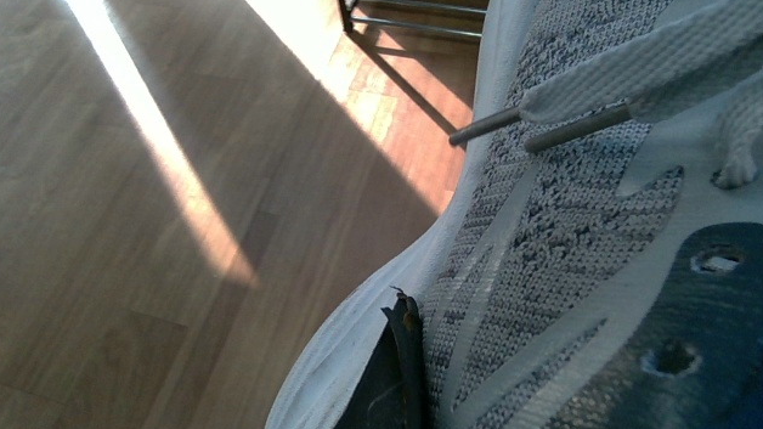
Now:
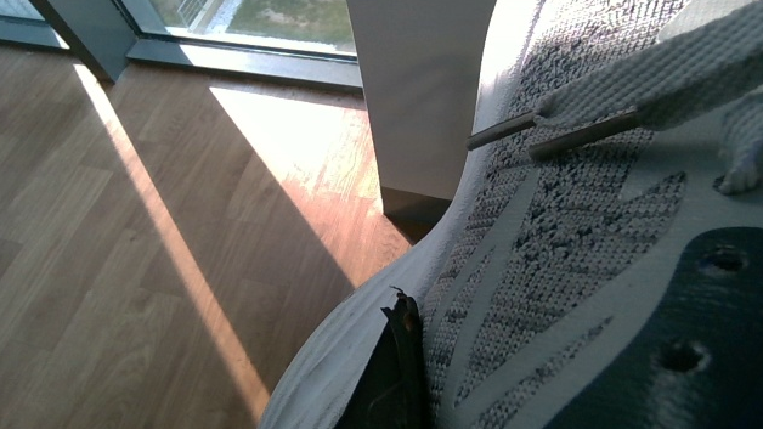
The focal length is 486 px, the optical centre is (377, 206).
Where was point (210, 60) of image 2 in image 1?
hidden
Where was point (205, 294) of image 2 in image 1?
hidden
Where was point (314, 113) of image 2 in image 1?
hidden
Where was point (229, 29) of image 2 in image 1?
hidden
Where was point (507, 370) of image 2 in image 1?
on the gripper
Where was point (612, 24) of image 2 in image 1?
moved
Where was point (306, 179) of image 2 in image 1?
hidden
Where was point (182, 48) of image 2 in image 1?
hidden
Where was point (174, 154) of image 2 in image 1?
hidden
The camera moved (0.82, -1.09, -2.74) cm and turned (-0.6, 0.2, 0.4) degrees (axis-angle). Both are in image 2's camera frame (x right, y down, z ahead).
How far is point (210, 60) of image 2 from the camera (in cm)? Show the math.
Match in image 1: hidden, so can't triangulate
Depth by eye: about 123.3 cm
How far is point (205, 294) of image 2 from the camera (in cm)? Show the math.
Match in image 1: hidden, so can't triangulate
Depth by eye: about 91.7 cm
